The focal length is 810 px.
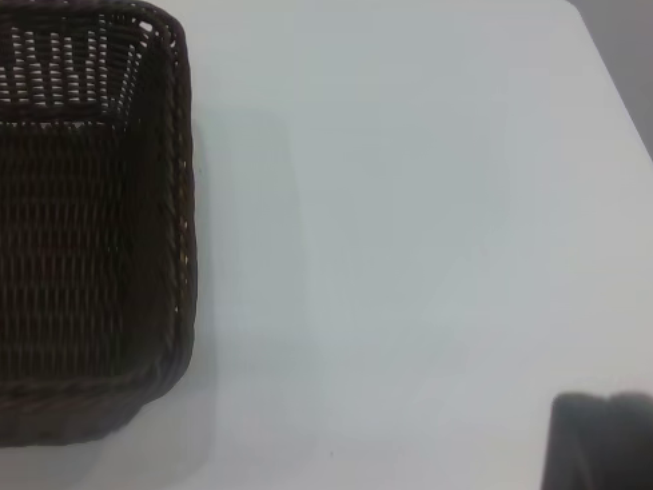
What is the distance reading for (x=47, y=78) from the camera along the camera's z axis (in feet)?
1.93

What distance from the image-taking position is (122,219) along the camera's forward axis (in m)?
0.56

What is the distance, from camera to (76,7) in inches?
21.98

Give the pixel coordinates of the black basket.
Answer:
[28, 253]

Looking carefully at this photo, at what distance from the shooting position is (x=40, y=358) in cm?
49.0
